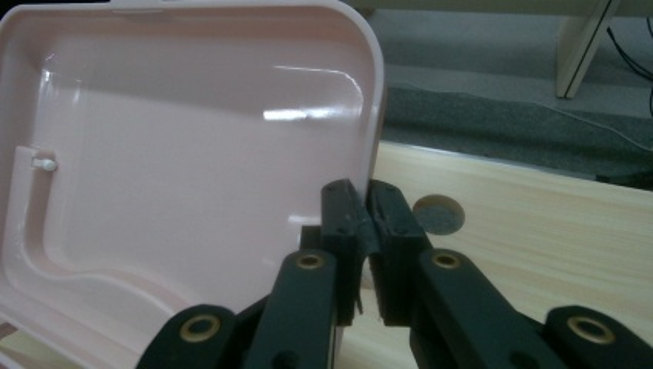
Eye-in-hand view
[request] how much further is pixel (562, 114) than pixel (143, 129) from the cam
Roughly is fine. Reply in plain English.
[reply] 43 inches, approximately.
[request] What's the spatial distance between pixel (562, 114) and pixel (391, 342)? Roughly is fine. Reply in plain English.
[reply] Roughly 55 inches.
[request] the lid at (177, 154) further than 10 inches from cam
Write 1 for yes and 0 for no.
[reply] 0
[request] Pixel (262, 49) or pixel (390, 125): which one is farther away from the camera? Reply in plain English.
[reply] Pixel (390, 125) lies farther out.
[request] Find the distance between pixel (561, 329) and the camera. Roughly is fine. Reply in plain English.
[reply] About 2 inches.
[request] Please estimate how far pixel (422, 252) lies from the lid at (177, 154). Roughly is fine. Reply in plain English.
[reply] roughly 6 inches
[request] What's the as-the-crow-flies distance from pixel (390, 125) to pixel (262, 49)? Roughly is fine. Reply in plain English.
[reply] Best guess: 50 inches.
